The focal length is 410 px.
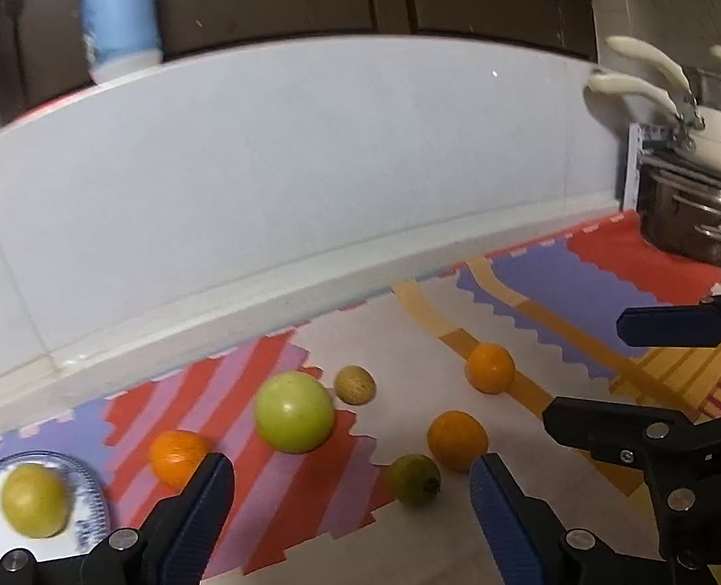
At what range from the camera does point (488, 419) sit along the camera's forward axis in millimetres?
244

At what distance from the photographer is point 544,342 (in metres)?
0.309

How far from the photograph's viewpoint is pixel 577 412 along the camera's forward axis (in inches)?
4.49

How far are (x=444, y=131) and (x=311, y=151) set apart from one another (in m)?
0.132

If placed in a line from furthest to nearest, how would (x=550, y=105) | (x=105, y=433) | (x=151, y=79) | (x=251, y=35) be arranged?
(x=550, y=105) → (x=251, y=35) → (x=105, y=433) → (x=151, y=79)

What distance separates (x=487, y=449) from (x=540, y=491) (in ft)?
0.130

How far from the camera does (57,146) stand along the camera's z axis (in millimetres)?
221

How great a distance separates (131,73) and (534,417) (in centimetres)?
37.2

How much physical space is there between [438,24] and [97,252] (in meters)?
0.406

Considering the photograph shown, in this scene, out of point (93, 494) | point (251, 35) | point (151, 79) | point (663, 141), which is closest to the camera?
point (93, 494)

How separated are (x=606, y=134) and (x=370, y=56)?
14.62 inches

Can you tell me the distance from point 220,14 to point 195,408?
342mm

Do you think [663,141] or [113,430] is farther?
[663,141]

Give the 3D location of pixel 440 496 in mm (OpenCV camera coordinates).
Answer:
(44, 108, 197)

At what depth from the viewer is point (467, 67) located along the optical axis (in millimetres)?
344

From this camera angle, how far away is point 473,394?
26.7 cm

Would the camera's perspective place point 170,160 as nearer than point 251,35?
Yes

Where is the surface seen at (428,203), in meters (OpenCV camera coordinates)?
(0.065, -0.088, 0.387)

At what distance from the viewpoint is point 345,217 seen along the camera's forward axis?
0.354 metres

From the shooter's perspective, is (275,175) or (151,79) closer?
(151,79)

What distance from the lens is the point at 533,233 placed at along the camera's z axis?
0.446m

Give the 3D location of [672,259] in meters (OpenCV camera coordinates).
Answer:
(0.410, -0.062, 0.425)

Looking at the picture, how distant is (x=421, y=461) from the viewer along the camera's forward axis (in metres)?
0.193
